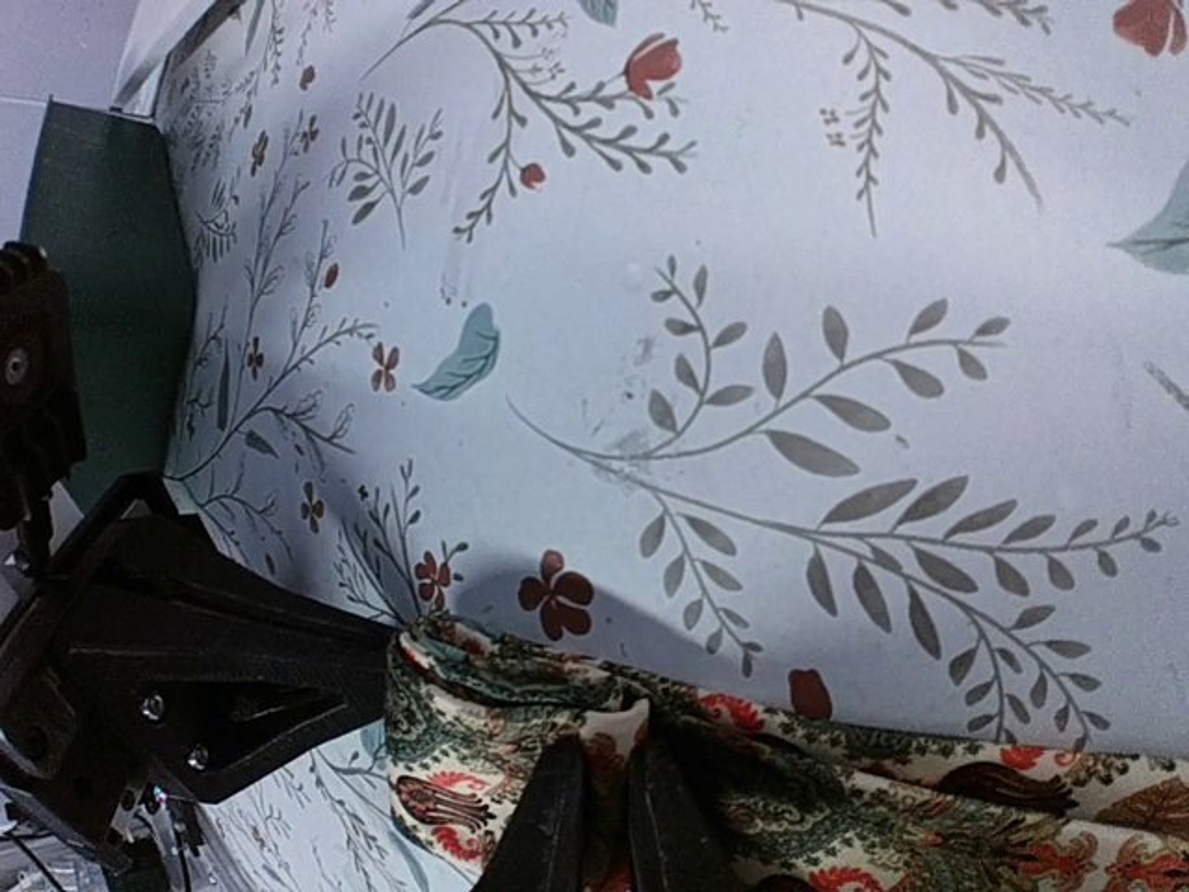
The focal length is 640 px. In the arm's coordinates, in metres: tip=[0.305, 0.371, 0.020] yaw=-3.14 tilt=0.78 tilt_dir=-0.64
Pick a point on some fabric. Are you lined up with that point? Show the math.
Fabric: pixel (725, 344)
Spot straight below the gripper: (638, 746)
Offset right in the image ≈ 0.017 m
Offset up in the image ≈ 0.066 m
Image right, in the arm's axes = (cos(yaw), sin(yaw)) = (cos(-3.14), sin(-3.14)) = (-1.000, -0.002)
Image up, in the arm's axes = (-sin(yaw), cos(yaw)) = (0.002, -1.000)
Move = offset right × image right + offset up × image up = 0.017 × (-1.000, -0.002) + 0.066 × (0.002, -1.000) = (-0.017, -0.066) m
Target = tip + move = (0.305, 0.371) + (-0.017, -0.066) = (0.288, 0.305) m
Distance to move = √((-0.017)² + (-0.066)²) = 0.068 m
Lined up (within 0.02 m)? 0.068 ≥ 0.02, so no
